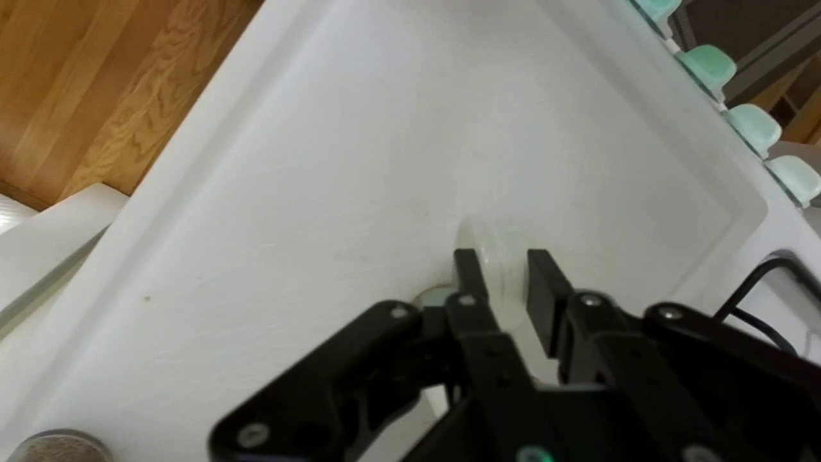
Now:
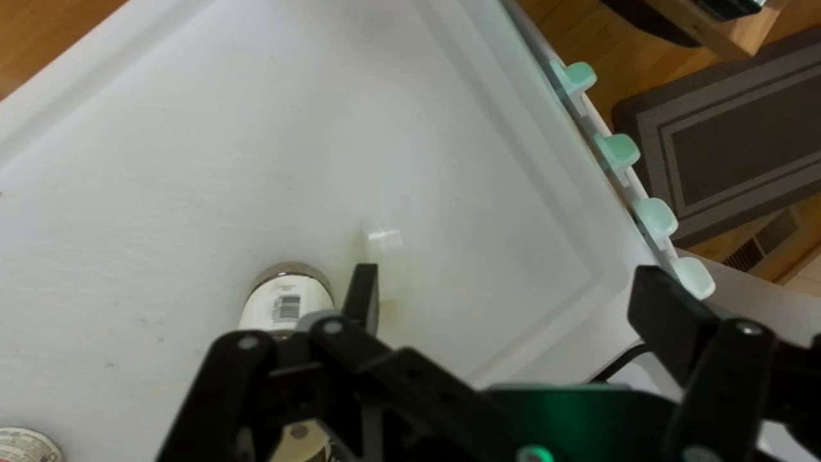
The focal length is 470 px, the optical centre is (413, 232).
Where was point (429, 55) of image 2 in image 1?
[541, 32]
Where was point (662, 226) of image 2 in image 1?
[764, 134]
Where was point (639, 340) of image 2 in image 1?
[768, 256]
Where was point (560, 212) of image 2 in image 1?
[694, 161]
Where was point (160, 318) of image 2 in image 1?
hidden
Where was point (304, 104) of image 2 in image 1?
[420, 123]
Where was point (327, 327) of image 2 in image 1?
on the gripper
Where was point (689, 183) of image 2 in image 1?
hidden
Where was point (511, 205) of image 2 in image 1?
[644, 167]
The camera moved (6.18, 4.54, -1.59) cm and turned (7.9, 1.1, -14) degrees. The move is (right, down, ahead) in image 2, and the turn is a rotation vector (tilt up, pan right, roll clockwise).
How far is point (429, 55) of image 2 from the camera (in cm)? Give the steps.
In image 1: (541, 32)
Lens distortion: small
With the camera's turn undone = (541, 32) rotated by (-7.9, -1.1, 14) degrees = (561, 138)
Shift in x = 561 - 429 = 132 px
Pixels from centre = 561 - 413 = 148 px
Depth = (focal length * move right - pixels from centre * move ahead) / shift = (470 * 6.18 - 148 * (-1.59)) / 132 = (2904.6 - (-235.32)) / 132 = 3139.92 / 132 = 23.8 cm
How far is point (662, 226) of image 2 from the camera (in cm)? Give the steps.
In image 1: (764, 134)
Lens distortion: small
With the camera's turn undone = (764, 134) rotated by (-7.9, -1.1, 14) degrees = (753, 285)
Shift in x = 753 - 662 = 91 px
Pixels from centre = 753 - 413 = 340 px
Depth = (focal length * move right - pixels from centre * move ahead) / shift = (470 * 6.18 - 340 * (-1.59)) / 91 = (2904.6 - (-540.6)) / 91 = 3445.2 / 91 = 37.9 cm
